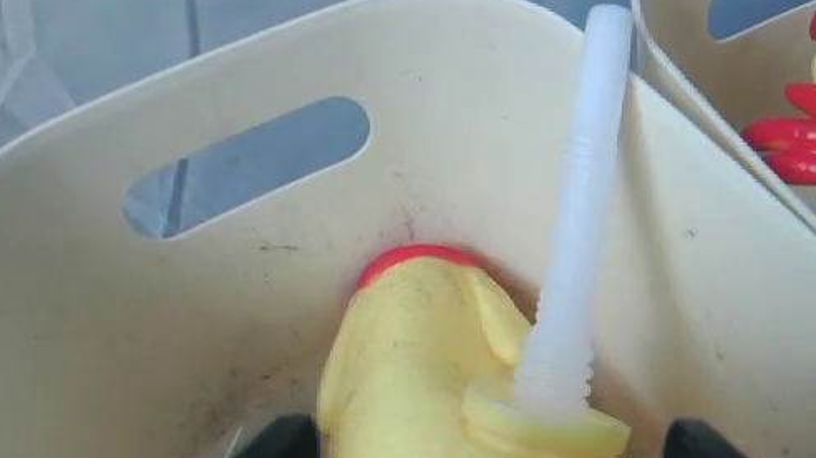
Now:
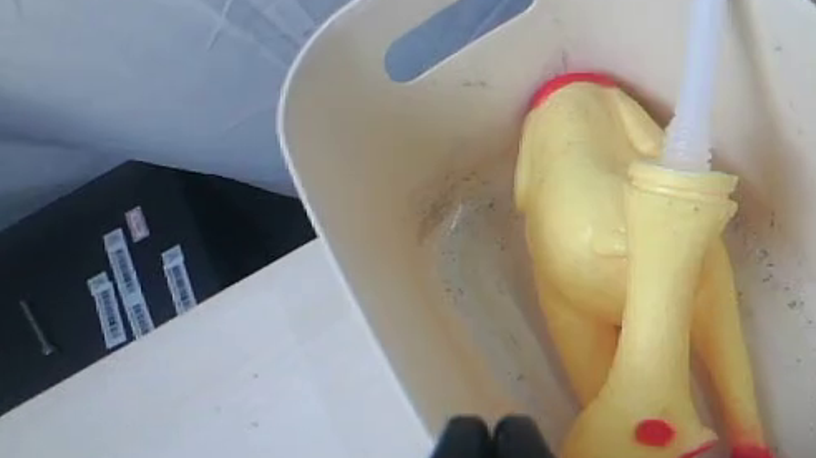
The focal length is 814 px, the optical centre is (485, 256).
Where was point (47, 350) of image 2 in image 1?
out of view
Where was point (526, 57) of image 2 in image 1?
[353, 217]
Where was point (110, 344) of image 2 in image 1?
out of view
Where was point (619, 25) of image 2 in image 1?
[479, 187]
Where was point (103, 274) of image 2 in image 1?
out of view
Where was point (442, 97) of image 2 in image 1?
[223, 262]
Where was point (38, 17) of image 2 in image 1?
out of view
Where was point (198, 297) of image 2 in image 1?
out of view
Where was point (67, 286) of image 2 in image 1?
out of view
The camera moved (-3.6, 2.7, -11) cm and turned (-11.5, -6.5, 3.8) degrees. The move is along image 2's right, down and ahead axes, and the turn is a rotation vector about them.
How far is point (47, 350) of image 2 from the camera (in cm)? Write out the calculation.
Match in image 1: out of view, so can't triangulate
Depth by eye ≈ 72.2 cm
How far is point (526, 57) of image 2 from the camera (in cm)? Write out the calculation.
Match in image 1: (353, 217)
Lens distortion: small
Corrected for the turn = (353, 217) rotated by (11.5, 6.5, -3.8) degrees = (436, 57)
Shift in x = 436 - 526 = -90 px
Pixels from centre = 436 - 485 = -49 px
Depth = (focal length × move right - pixels from centre × move ahead) / shift = (814 × (-3.6) - (-49) × (-11)) / (-90) = (-2930.4 - 539) / (-90) = -3469.4 / (-90) = 38.5 cm
